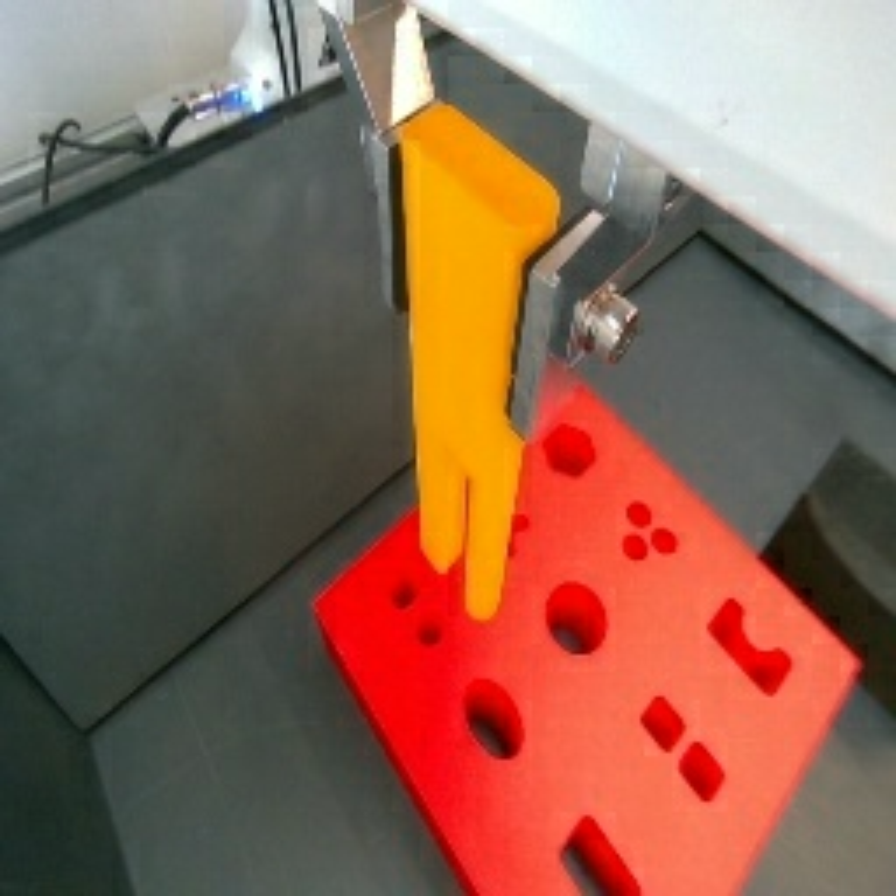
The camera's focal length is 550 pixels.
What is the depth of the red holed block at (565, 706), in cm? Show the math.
Physical size ≈ 22.9 cm
Endpoints: (437, 831), (736, 541)
Apparent size = √((736 - 437)² + (831 - 541)²) = 417 px
Distance from the camera = focal length · physical size / apparent size = 550 · 22.9 / 417 = 30.2 cm
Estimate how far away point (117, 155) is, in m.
0.66
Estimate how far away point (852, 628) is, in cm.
34.9
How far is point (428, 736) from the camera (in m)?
0.29
